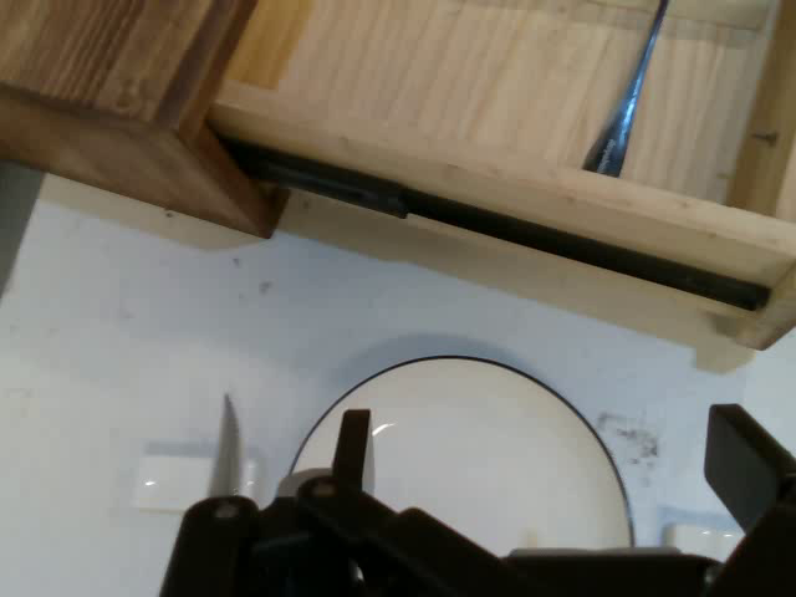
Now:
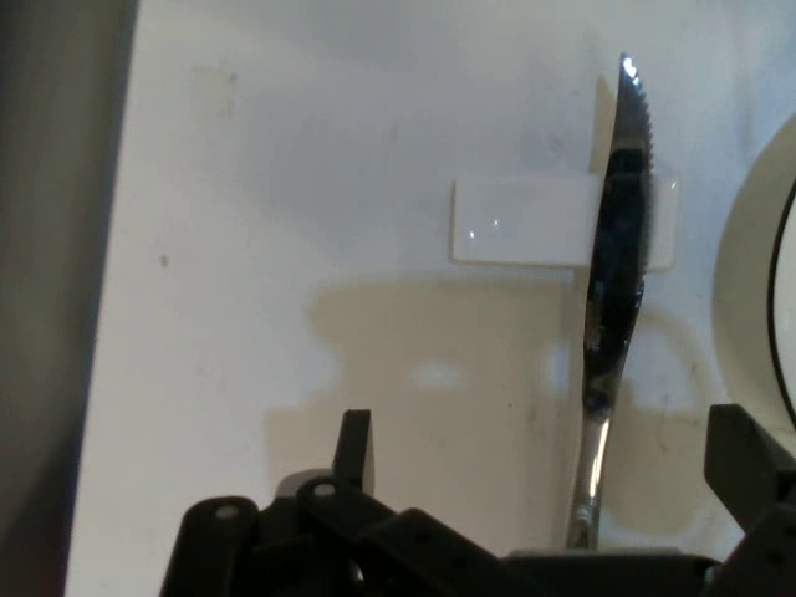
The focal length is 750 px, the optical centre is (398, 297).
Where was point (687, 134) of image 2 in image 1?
[271, 434]
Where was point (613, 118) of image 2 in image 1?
[234, 423]
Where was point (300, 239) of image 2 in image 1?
[42, 494]
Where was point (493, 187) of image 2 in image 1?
[158, 461]
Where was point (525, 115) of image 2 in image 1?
[186, 420]
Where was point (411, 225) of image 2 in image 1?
[112, 486]
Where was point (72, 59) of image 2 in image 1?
out of view
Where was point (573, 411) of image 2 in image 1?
out of view
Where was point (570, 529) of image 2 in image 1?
out of view
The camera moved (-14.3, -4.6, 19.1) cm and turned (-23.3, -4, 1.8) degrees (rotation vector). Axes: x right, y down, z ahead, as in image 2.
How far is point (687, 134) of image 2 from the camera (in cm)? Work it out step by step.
In image 1: (271, 434)
Lens distortion: small
With the camera's turn undone = (271, 434) rotated by (23.3, 4, -1.8) degrees = (324, 128)
Shift in x = 324 - 687 = -363 px
Pixels from centre = 324 - 398 = -74 px
Depth = (focal length * move right - pixels from centre * move ahead) / shift = (750 * (-14.3) - (-74) * 19.1) / (-363) = (-10725 - (-1413.4)) / (-363) = -9311.6 / (-363) = 25.7 cm
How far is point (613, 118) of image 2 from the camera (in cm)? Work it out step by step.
In image 1: (234, 423)
Lens distortion: small
With the camera's turn undone = (234, 423) rotated by (23.3, 4, -1.8) degrees = (286, 118)
Shift in x = 286 - 613 = -327 px
Pixels from centre = 286 - 398 = -112 px
Depth = (focal length * move right - pixels from centre * move ahead) / shift = (750 * (-14.3) - (-112) * 19.1) / (-327) = (-10725 - (-2139.2)) / (-327) = -8585.8 / (-327) = 26.3 cm
